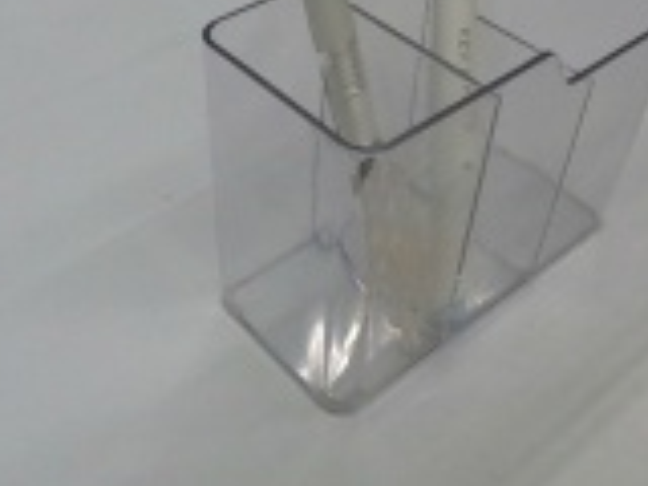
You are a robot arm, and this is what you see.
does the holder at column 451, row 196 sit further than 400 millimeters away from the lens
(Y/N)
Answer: N
